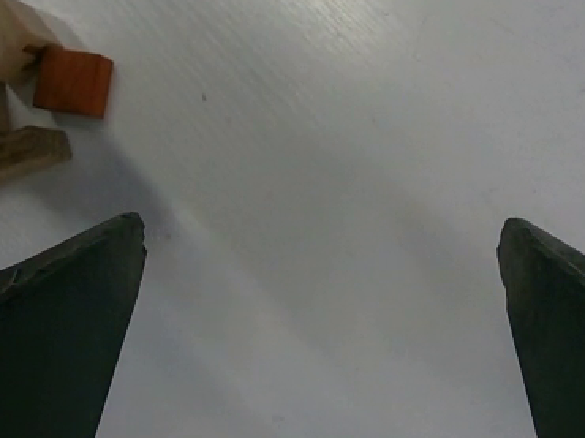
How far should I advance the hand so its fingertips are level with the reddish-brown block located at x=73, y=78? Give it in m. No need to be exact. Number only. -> 0.13
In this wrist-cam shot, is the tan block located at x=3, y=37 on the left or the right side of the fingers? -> left
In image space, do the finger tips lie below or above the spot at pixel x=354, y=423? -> above
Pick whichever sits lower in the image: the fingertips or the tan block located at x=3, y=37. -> the fingertips
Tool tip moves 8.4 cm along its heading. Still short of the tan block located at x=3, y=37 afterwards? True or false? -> true
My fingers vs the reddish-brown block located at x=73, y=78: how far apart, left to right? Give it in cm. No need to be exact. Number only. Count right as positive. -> -12
